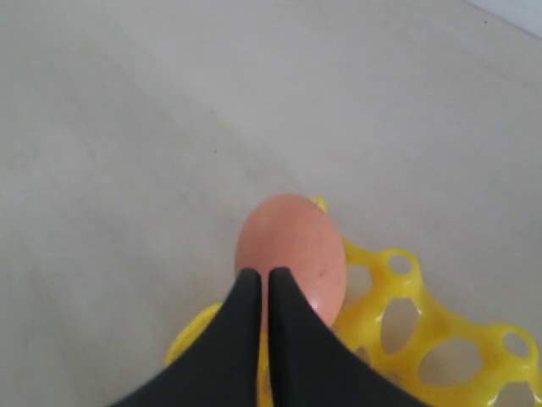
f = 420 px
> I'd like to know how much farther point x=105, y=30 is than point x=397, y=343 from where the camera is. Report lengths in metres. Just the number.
0.140
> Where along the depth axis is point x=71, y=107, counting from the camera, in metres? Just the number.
0.301
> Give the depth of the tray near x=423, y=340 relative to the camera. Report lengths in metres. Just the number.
0.208
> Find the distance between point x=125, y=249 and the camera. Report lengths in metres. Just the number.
0.239
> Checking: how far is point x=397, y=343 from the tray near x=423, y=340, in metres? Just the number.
0.013
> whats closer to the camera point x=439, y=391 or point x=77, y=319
point x=439, y=391
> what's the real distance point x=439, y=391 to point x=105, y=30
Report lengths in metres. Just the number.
0.345
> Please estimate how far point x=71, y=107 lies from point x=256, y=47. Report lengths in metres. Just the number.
0.147
